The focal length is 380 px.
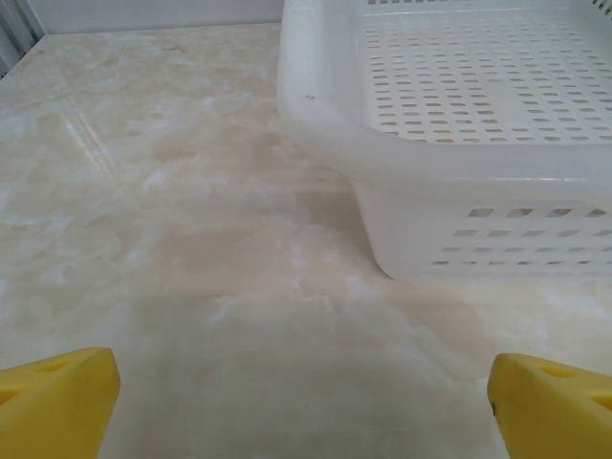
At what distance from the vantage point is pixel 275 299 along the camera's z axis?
175mm

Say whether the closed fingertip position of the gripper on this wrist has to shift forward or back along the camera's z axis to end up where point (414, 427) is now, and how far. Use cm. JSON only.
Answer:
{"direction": "forward", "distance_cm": 4.4}

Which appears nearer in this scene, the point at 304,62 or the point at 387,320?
the point at 304,62

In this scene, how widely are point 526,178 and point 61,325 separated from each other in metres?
0.19

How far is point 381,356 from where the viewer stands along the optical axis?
0.16 meters

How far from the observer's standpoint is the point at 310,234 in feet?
0.65

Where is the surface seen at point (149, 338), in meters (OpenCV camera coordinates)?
(-0.067, 0.047, 0.167)

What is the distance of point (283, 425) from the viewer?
0.14m

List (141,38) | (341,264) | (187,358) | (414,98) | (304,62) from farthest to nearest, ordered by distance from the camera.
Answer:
(141,38)
(414,98)
(341,264)
(187,358)
(304,62)

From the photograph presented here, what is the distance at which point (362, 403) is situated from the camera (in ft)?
0.47

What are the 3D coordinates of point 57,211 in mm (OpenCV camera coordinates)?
(-142, -12, 219)

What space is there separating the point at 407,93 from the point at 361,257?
0.14 metres

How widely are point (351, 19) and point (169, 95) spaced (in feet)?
0.54

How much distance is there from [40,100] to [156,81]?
0.304 feet

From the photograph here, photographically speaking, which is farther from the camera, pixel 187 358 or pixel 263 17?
pixel 263 17

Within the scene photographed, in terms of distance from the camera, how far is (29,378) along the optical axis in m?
0.07

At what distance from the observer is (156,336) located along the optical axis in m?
0.17

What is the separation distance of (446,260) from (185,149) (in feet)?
0.59

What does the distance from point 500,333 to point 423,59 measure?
0.22 meters

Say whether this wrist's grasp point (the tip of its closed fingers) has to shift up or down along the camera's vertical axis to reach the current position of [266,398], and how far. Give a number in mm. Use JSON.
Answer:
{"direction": "down", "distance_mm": 31}

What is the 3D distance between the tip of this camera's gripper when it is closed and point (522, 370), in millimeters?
50

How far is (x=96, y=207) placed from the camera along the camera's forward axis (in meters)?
0.22

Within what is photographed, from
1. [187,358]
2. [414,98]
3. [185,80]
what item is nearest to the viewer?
[187,358]

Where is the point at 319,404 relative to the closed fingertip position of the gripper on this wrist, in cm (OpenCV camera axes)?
(0.7, 3.2, 5.1)

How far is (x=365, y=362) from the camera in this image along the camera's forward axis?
0.15 metres

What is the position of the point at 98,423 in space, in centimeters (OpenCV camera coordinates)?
(-4.8, 4.5, 8.8)

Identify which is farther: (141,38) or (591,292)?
(141,38)
